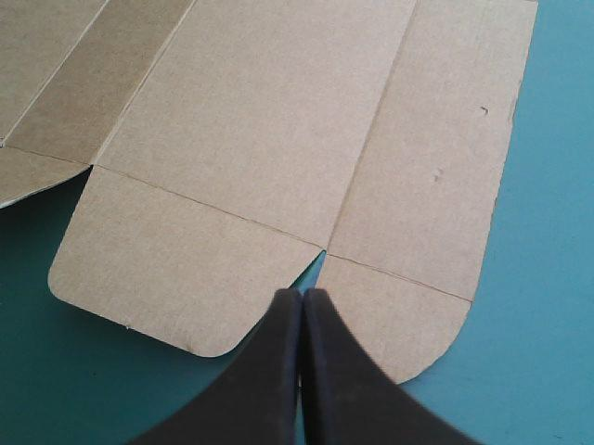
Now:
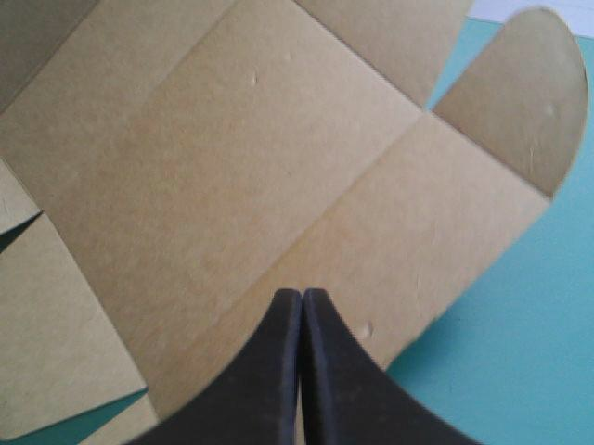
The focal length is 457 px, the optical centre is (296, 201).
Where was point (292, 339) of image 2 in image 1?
on the gripper
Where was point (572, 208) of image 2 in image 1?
out of view
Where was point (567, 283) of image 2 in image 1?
out of view
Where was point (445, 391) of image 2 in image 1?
[491, 264]
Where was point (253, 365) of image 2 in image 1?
on the gripper
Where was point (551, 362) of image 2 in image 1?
out of view
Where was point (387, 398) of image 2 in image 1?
on the gripper
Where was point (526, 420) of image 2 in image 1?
[578, 293]
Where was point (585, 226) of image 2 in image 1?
out of view
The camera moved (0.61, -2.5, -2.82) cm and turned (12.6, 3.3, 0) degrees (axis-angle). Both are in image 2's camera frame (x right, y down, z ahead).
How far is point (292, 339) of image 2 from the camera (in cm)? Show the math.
Same point in image 1: it moves with the camera, so can't triangulate
Depth ≈ 9.2 cm
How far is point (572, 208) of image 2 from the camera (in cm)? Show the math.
Same point in image 1: out of view, so can't triangulate
Depth ≈ 41.4 cm
